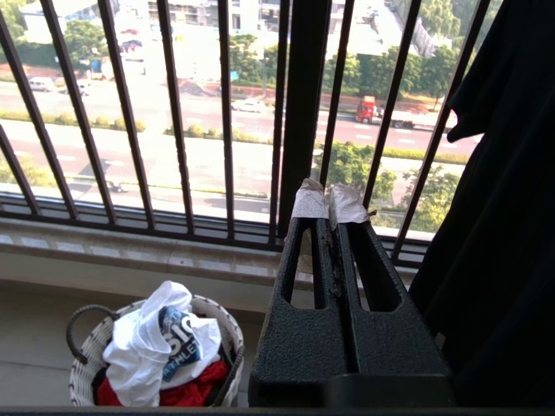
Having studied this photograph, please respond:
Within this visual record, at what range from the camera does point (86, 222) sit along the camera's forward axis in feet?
3.954

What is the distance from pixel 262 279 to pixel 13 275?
0.877 metres

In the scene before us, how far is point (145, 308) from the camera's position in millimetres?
873

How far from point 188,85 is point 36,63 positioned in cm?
36.5

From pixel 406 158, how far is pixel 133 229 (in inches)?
32.83

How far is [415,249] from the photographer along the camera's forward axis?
1133 millimetres

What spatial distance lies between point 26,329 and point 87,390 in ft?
1.851

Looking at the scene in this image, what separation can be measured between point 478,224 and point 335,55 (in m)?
0.496

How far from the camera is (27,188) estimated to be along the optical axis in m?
1.168

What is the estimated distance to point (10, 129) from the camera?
1.071 m

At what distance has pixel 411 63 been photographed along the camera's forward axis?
79.3 cm

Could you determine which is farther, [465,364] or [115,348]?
[115,348]

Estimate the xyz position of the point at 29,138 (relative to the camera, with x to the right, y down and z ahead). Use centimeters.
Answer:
(-68.9, -19.4, 108.7)

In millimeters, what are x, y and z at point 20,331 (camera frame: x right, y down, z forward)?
(-835, 403, 1268)

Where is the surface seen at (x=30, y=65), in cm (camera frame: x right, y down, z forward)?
(-58.8, -34.0, 92.9)

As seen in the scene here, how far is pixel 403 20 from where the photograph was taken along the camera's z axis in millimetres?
741

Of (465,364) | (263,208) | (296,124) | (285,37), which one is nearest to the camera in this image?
(465,364)

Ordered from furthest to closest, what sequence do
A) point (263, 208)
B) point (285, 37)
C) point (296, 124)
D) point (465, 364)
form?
point (263, 208)
point (296, 124)
point (285, 37)
point (465, 364)

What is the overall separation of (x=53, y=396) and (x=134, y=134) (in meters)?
0.802

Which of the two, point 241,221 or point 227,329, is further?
point 241,221

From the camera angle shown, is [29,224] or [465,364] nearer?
[465,364]

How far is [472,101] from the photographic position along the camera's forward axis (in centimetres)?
51.1

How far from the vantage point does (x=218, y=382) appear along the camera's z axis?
0.858 meters
